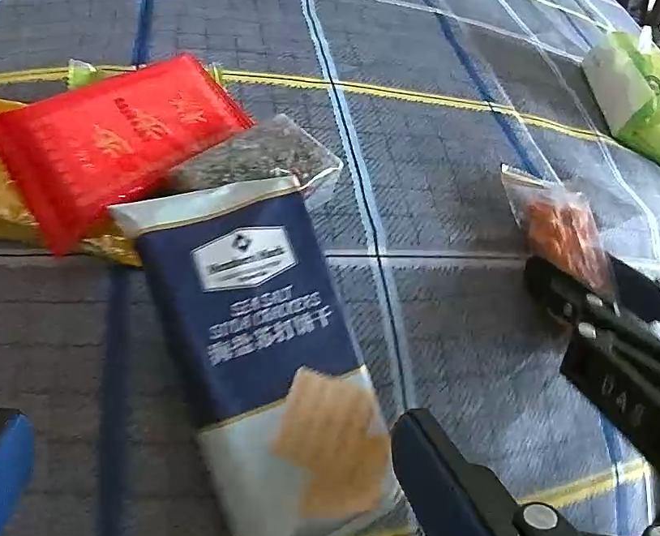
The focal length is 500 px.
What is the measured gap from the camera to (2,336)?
14.4cm

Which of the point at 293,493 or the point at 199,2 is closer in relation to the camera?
the point at 293,493

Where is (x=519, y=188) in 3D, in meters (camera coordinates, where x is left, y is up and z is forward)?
(-0.099, 0.040, 0.244)

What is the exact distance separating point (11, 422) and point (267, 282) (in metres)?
0.082

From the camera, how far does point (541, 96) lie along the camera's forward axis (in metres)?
0.324

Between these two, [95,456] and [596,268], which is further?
[596,268]

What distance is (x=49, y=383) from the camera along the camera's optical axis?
14.2 centimetres

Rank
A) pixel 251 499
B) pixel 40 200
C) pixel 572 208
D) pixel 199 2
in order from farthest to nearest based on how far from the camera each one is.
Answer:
1. pixel 199 2
2. pixel 572 208
3. pixel 40 200
4. pixel 251 499

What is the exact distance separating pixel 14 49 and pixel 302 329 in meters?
0.225

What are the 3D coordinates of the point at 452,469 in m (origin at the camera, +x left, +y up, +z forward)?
(-0.025, -0.037, 0.088)

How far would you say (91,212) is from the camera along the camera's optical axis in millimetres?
154

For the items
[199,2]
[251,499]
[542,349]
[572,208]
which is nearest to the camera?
[251,499]

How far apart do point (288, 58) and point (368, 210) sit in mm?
107

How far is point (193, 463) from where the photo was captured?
5.71 inches

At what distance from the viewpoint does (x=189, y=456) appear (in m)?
0.146

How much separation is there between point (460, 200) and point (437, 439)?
6.44 inches

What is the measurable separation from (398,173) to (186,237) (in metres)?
0.128

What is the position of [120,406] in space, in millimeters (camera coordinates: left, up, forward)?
(66, -45, 147)

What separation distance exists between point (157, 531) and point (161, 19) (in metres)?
0.264

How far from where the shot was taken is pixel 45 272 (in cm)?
16.1

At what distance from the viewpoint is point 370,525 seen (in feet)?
0.496

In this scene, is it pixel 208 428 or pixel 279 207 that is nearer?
pixel 208 428

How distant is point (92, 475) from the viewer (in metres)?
0.133
